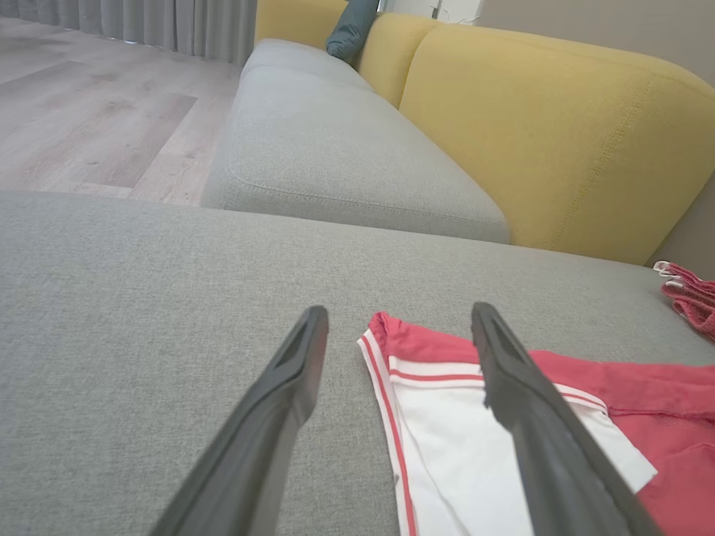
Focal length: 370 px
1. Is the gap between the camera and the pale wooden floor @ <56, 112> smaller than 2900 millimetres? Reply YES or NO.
YES
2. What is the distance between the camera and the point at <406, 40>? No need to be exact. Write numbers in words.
One thousand five hundred seventy-eight millimetres
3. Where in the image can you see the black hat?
No black hat in this image
